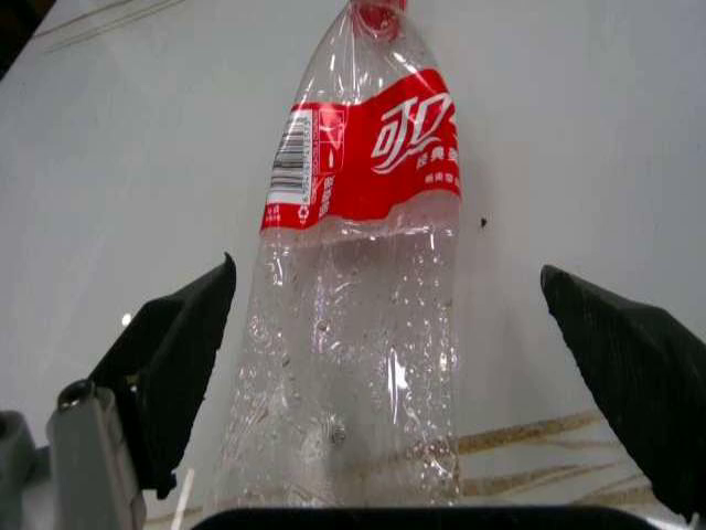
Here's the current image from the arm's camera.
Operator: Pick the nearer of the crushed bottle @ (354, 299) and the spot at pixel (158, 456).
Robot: The spot at pixel (158, 456).
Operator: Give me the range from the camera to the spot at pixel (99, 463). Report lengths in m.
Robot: 0.060m.
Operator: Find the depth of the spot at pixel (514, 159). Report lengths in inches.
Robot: 6.1in.
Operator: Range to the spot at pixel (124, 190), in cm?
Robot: 23.9cm.
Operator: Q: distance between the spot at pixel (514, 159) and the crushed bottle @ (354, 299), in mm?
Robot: 82mm.
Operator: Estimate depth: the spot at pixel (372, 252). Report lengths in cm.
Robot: 15.7cm.
